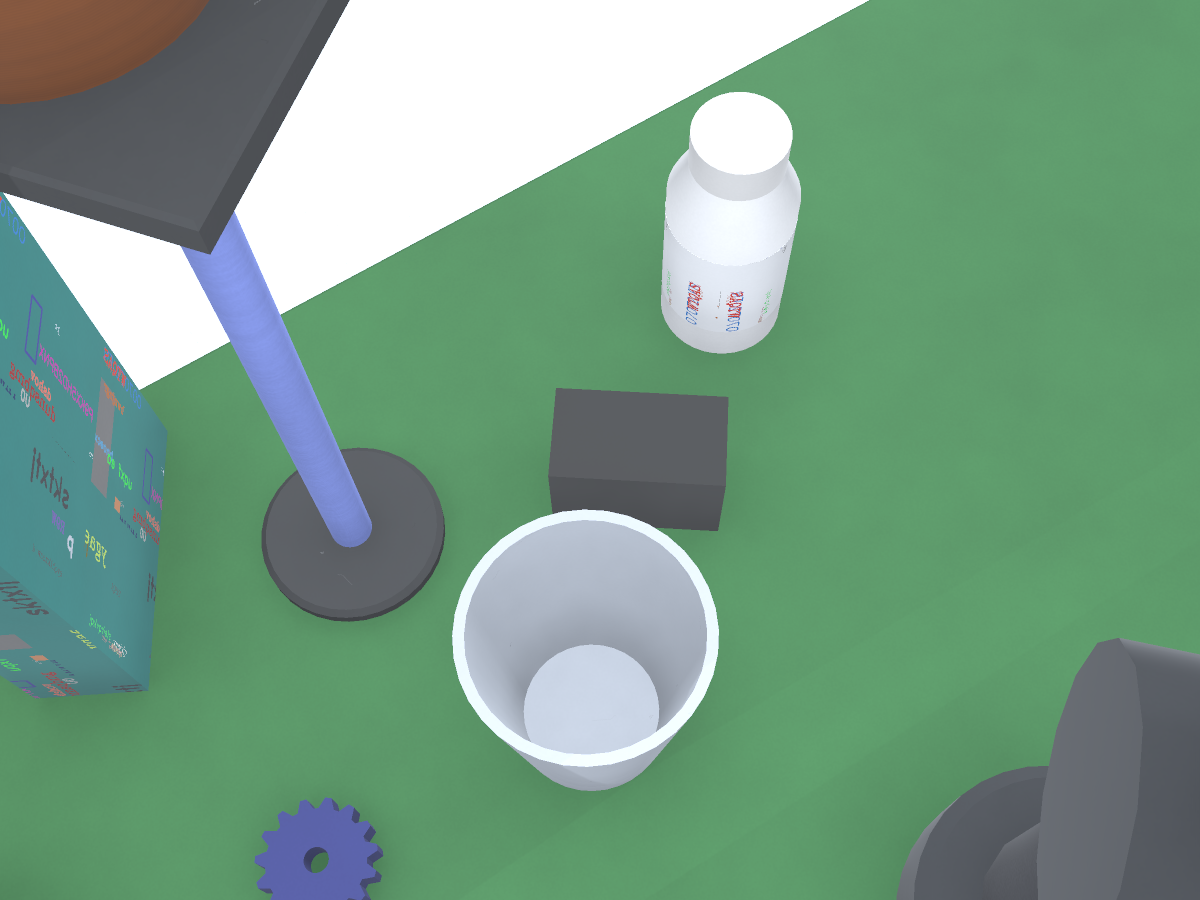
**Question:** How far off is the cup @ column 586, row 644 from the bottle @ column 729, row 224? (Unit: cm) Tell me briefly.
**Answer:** Just about 13.7 centimeters.

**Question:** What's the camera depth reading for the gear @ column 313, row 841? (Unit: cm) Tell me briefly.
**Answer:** It's 40.1 centimeters away.

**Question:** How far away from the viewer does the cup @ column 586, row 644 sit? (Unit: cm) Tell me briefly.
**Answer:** Roughly 43.1 centimeters.

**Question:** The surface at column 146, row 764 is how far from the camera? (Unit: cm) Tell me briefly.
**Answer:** The depth is 42.2 centimeters.

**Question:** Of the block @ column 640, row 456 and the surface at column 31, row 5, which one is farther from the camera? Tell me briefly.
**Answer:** Looks like the block @ column 640, row 456.

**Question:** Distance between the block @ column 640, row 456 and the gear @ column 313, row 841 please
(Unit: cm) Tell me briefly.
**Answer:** Around 14.9 centimeters.

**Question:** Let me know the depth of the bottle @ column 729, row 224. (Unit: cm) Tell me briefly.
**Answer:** Roughly 41.4 centimeters from the viewpoint.

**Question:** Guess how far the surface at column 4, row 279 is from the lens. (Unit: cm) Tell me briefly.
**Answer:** Roughly 34.1 centimeters from the viewpoint.

